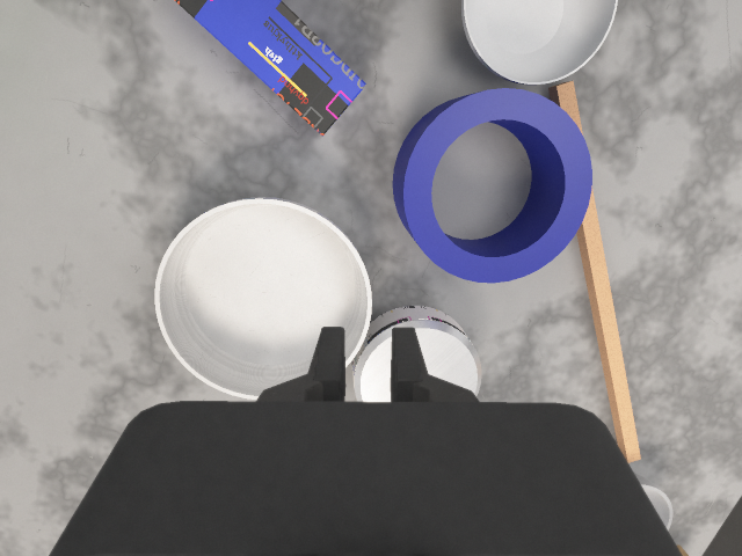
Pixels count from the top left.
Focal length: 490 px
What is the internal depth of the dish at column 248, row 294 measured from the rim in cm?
3.1
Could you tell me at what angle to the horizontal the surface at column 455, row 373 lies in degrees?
0
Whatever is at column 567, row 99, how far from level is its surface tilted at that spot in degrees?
0
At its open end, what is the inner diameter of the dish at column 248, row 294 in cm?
12.2
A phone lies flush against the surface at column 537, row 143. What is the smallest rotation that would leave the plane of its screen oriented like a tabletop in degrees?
90
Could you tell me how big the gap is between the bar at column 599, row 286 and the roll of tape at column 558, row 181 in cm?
0.5
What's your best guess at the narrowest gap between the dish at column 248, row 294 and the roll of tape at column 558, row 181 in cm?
3.3
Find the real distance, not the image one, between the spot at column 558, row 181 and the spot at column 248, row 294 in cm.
20.4
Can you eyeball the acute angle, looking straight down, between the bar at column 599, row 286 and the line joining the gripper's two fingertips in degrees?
72
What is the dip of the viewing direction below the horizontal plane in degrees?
73
